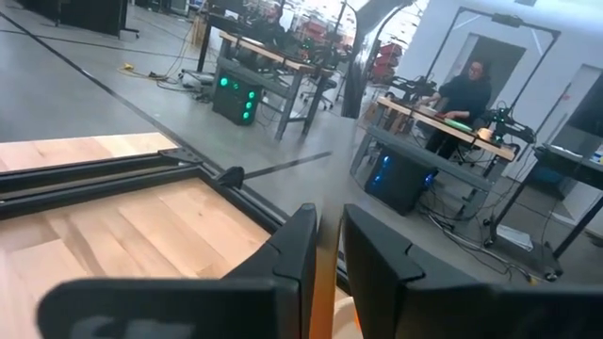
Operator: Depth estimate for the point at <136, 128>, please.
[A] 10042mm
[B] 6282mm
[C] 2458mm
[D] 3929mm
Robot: C
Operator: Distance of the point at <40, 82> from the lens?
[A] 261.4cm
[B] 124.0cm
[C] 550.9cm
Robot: A
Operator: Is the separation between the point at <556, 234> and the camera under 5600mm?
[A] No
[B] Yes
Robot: B
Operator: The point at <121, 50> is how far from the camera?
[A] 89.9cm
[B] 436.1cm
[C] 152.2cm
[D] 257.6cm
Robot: B
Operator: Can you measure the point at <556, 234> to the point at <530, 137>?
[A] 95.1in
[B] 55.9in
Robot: B
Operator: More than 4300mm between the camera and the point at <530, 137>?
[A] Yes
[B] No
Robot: B
